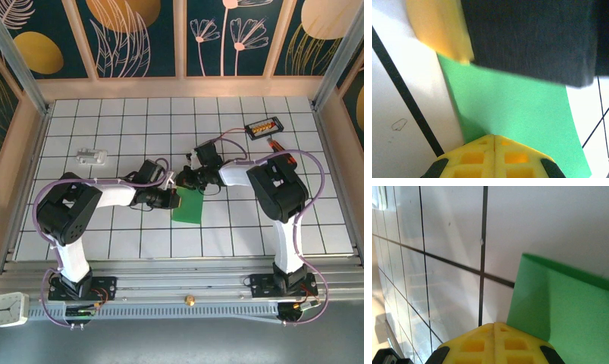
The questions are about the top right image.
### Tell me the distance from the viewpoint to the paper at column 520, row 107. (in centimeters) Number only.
11

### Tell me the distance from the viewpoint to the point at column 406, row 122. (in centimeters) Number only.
7

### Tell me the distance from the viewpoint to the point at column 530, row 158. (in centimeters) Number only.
6

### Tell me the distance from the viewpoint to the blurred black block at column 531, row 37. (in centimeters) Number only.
4

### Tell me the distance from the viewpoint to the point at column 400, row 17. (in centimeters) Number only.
6

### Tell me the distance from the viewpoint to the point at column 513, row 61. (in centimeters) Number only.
4

